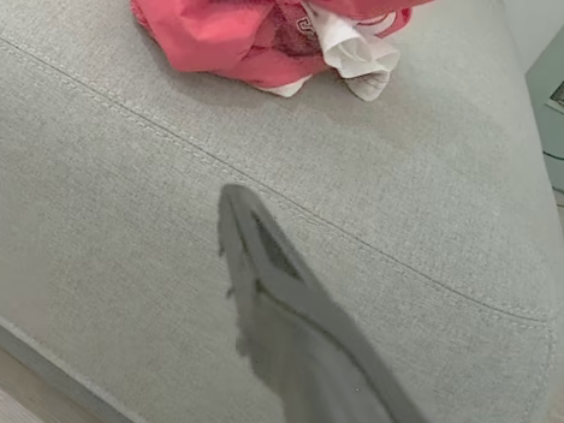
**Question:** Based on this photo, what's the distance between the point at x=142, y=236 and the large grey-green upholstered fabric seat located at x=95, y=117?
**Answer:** 3.3 inches

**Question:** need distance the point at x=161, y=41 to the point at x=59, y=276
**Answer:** 7.2 inches

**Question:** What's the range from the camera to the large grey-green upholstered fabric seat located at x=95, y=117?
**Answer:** 14.3 inches

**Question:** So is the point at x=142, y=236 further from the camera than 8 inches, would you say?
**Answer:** Yes

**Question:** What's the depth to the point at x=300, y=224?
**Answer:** 14.8 inches

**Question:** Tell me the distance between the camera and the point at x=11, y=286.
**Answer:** 16.8 inches

